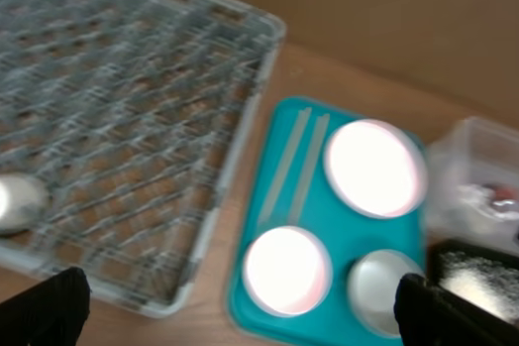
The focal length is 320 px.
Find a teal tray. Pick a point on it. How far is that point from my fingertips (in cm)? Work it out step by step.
Where the fingertips would meet: at (240, 286), depth ≈ 9.5 cm
Teal tray: at (327, 328), depth ≈ 47.9 cm
Ahead = object depth − fingertip depth = 47.9 − 9.5 = 38.4 cm
Right of the fingertips ≈ 12.6 cm
Down from the fingertips ≈ 20.0 cm
Straight-line distance = √(ahead² + right² + down²) = √(38.4² + 12.6² + 20.0²) = 45.1 cm
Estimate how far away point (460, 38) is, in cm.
57.9
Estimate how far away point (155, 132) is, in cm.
52.5
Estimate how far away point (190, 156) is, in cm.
52.1
